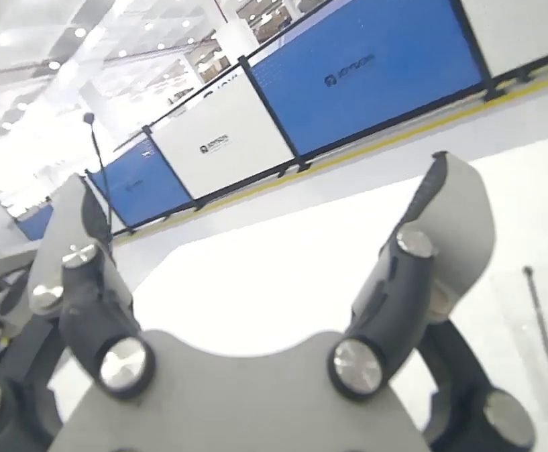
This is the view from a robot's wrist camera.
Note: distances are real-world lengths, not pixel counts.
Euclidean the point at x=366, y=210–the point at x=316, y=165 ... 2.23 m
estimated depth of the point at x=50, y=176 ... 5.95 m
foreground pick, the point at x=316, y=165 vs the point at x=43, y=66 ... the point at x=316, y=165
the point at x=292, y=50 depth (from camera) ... 2.16 m
